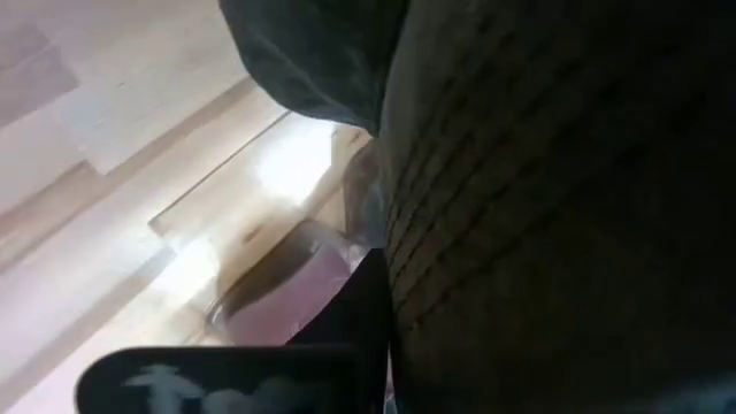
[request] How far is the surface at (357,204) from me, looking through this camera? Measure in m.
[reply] 0.450 m.
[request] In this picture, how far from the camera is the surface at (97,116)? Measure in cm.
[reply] 17.6 cm.
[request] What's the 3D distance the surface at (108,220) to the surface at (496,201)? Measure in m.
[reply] 0.220 m.
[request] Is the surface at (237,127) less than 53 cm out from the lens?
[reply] Yes.
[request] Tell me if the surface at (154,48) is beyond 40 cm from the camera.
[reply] No.
